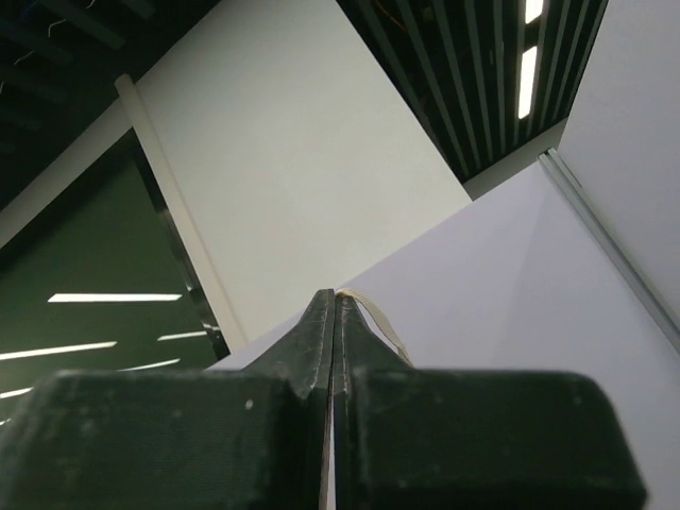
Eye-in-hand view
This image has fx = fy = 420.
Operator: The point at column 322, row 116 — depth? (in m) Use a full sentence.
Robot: From the lens, the point at column 322, row 116 is about 1.270 m away.
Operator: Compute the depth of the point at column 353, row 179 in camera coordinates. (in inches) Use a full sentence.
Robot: The depth of the point at column 353, row 179 is 47.8 in.
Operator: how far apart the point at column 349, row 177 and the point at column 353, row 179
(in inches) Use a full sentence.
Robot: The straight-line distance between the point at column 349, row 177 and the point at column 353, row 179 is 0.5 in.
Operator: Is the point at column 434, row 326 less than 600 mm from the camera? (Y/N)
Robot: N
